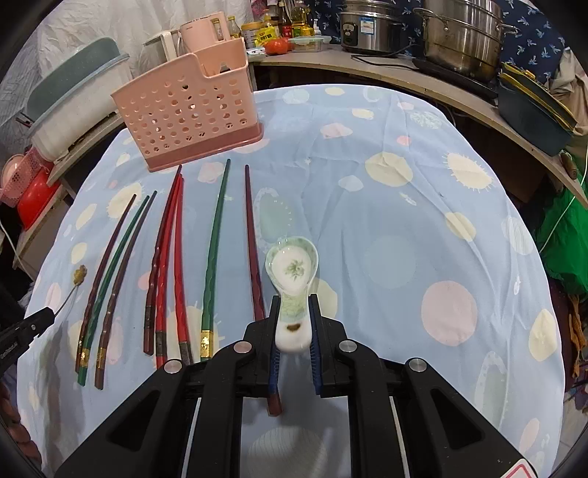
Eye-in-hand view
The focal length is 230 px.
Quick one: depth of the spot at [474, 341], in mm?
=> 112 mm.
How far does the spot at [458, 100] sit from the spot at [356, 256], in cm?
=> 50 cm.
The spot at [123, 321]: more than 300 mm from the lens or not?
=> No.
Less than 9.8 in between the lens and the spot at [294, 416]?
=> Yes.
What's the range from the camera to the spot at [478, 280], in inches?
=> 5 in.
